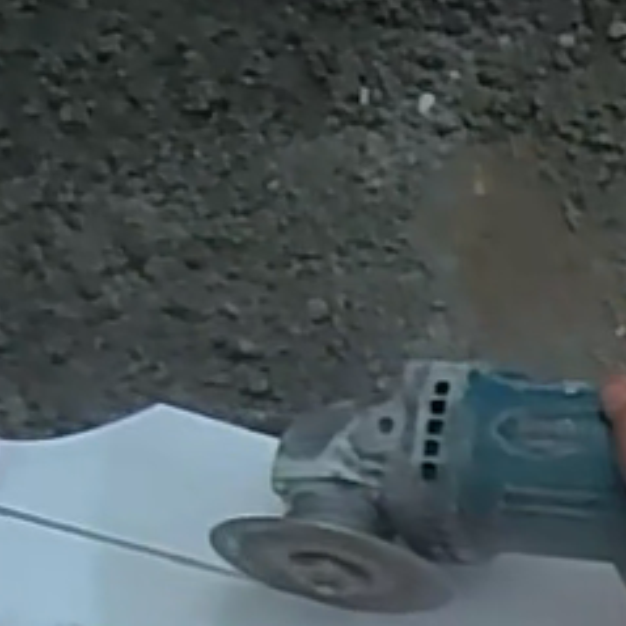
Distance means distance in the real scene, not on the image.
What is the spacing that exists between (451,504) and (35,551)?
0.564ft

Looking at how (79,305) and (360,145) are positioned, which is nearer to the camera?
(79,305)

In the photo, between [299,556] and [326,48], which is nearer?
[299,556]

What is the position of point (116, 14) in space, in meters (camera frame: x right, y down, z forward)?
(-0.107, -0.163, 0.782)

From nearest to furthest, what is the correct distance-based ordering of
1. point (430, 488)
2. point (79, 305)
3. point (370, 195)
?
point (430, 488) → point (79, 305) → point (370, 195)

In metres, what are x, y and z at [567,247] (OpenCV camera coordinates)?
(0.133, -0.035, 0.791)

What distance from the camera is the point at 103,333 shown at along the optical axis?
27.79 inches

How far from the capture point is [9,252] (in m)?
0.704

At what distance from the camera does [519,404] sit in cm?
53.3

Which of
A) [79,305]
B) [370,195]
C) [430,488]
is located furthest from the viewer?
[370,195]

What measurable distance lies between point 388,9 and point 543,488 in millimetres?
386

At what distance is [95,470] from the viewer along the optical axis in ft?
1.996

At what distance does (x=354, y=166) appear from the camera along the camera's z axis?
2.589 ft

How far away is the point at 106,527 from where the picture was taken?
599mm

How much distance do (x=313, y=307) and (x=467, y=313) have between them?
0.269 feet

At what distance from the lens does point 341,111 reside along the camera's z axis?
80.5cm

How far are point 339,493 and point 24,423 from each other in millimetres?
186

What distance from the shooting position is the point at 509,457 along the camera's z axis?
52.7 cm

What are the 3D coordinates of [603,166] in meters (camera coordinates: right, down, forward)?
(0.157, -0.080, 0.812)

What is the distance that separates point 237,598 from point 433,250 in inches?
9.91

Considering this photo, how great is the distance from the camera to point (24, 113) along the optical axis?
2.462 ft

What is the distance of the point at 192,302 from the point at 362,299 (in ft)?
0.290
